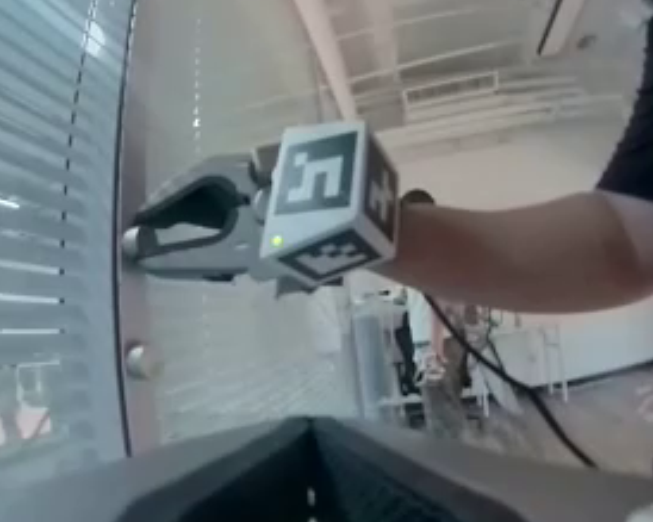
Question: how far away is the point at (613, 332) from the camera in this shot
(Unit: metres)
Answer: 2.79

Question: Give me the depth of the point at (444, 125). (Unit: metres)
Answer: 2.95

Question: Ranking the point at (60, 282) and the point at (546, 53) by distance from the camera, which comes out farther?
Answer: point at (546, 53)

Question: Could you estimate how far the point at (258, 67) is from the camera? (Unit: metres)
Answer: 0.72

